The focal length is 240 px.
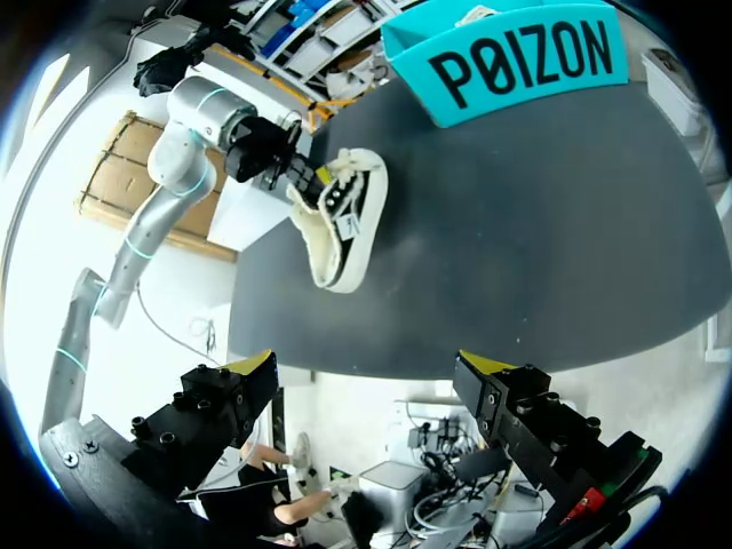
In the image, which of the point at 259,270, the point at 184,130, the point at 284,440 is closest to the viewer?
the point at 184,130

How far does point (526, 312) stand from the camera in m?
0.210

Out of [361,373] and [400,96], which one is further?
[400,96]

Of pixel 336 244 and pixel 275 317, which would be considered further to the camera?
pixel 275 317

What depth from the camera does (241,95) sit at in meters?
1.539

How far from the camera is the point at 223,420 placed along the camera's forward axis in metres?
0.057

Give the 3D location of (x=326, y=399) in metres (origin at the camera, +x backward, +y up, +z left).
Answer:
(-1.333, -0.788, 0.257)

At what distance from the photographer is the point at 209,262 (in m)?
1.372

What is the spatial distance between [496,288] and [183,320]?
5.299ft

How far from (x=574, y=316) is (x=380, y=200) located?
28.9cm

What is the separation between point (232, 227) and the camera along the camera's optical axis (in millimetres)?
626

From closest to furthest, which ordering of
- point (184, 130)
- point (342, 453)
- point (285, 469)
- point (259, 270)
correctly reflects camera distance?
point (184, 130), point (259, 270), point (342, 453), point (285, 469)

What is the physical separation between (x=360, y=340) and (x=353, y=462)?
124.6 centimetres

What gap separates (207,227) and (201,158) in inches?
46.74

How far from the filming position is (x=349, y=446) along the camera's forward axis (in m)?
1.133

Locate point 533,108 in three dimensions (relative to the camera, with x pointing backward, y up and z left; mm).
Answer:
(-237, 248, -250)

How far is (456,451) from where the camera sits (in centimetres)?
68.7

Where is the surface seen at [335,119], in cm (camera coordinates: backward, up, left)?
(-60.7, 44.7, 9.5)

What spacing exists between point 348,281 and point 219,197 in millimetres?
1494

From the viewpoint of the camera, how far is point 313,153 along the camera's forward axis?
62.1 centimetres

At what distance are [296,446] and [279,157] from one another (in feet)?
5.832

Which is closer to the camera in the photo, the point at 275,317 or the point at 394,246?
the point at 394,246

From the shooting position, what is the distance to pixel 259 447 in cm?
110.6
